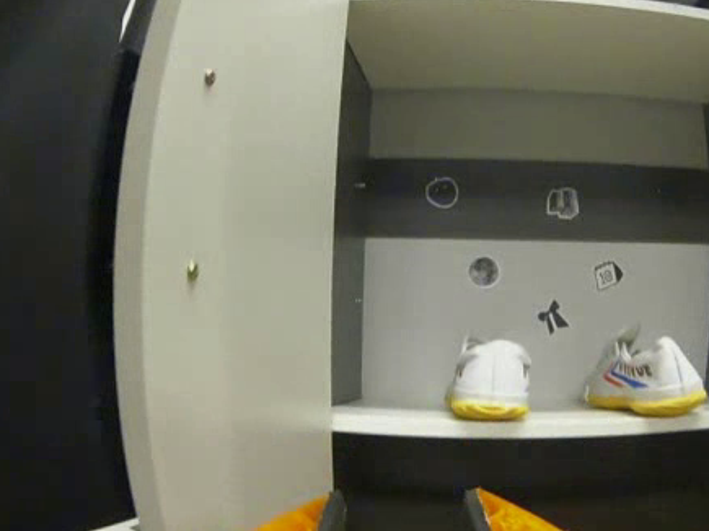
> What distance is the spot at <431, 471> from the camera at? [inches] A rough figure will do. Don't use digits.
twenty-four inches
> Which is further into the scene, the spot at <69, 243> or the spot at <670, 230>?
the spot at <69, 243>
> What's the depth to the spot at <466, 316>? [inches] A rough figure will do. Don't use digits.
twenty-five inches
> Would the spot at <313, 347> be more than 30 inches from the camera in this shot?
no
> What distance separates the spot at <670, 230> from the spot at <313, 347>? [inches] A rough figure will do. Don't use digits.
nineteen inches
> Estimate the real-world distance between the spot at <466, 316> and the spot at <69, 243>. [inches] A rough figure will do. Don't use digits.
twenty-four inches
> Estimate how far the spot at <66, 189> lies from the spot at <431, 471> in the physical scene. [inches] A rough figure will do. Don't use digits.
twenty-eight inches
